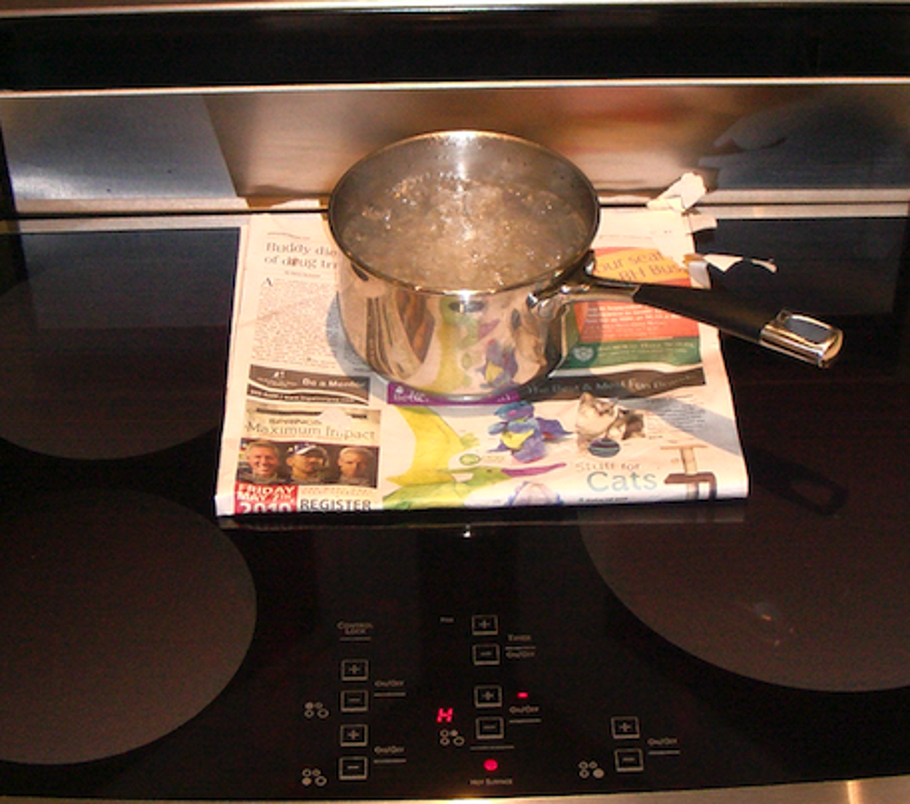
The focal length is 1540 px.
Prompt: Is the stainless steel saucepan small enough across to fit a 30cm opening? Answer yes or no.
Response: Yes

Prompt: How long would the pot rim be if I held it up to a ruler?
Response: Roughly 15.6cm.

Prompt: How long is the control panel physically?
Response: close to 19.3cm

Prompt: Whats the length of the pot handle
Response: Estimated 17.5cm.

